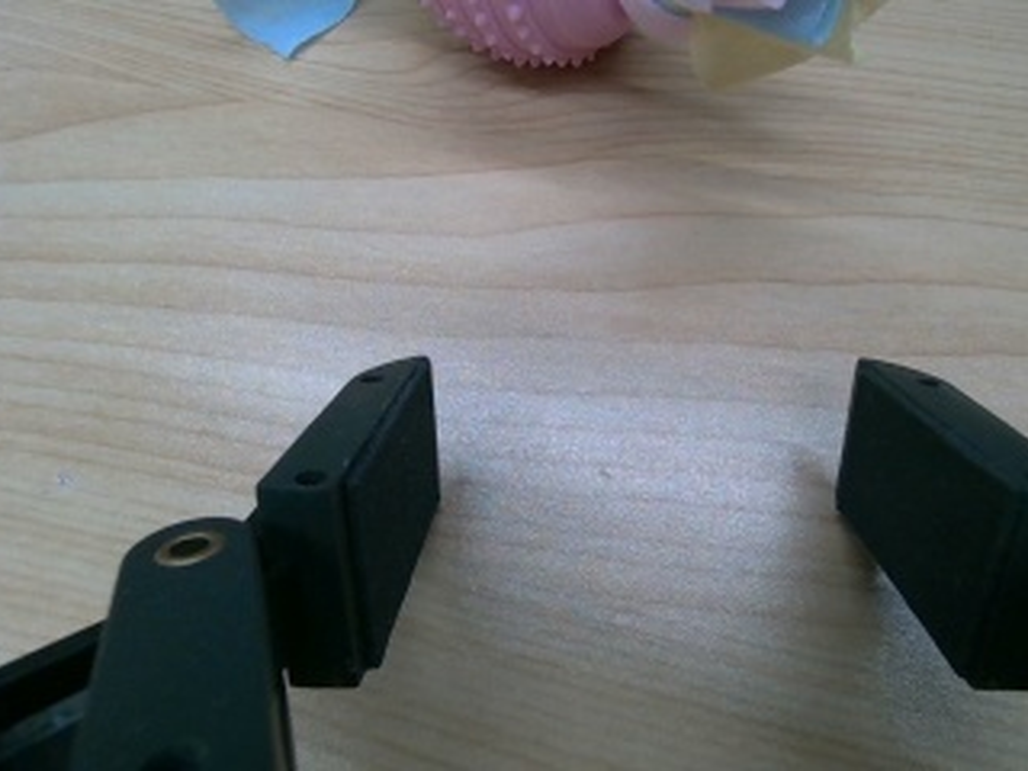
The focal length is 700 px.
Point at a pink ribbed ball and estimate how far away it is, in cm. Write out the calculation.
Position in the image: (534, 33)
Edges: (454, 33), (624, 33)
Span in the image = 624 - 454 = 170 px
True span ≈ 3.5 cm
Depth = focal length · true span / span in the image = 700 · 3.5 / 170 = 14.4 cm
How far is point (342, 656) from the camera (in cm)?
6.6
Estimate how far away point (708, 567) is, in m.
0.101
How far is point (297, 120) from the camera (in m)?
0.146
